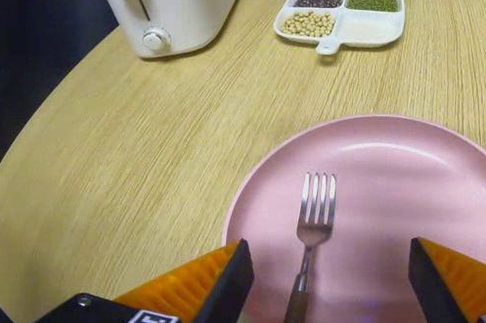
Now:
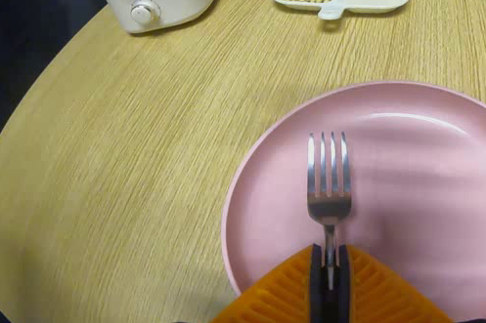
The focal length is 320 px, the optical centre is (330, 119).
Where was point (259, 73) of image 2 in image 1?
[261, 103]
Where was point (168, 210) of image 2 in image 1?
[174, 224]
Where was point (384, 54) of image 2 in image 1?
[376, 87]
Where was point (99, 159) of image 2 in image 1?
[110, 175]
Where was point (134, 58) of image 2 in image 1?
[145, 81]
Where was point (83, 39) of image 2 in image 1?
[95, 58]
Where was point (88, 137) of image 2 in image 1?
[100, 153]
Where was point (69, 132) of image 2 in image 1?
[82, 147]
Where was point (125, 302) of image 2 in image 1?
hidden
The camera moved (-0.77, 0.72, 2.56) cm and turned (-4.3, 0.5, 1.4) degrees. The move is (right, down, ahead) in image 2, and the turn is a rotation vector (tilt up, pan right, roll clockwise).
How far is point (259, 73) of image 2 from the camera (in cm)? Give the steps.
In image 1: (261, 103)
Lens distortion: too large to triangulate
Depth ≈ 27.1 cm
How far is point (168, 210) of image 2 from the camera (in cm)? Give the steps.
In image 1: (174, 224)
Lens distortion: too large to triangulate
Depth ≈ 19.6 cm
